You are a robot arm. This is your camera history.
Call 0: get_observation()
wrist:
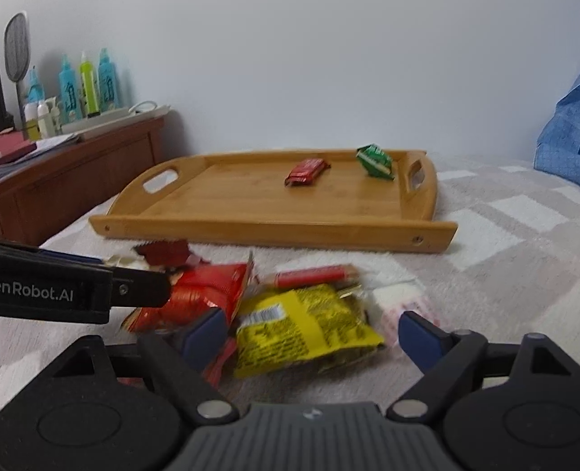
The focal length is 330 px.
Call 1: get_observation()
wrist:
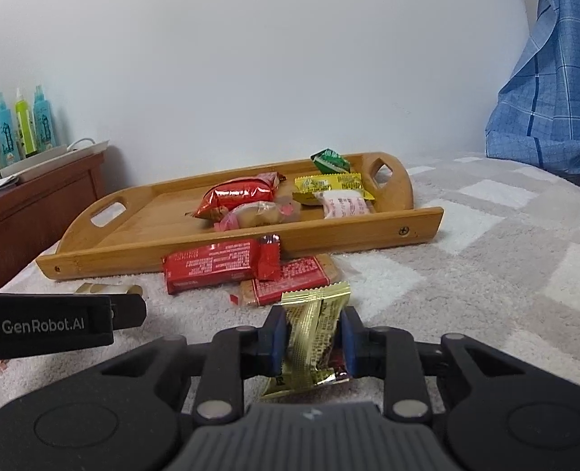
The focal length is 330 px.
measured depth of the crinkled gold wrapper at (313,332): 5 in.
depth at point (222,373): 3 in.
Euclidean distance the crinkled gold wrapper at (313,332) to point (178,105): 27 in.
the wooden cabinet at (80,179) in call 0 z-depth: 21 in.
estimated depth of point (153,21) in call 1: 24 in.
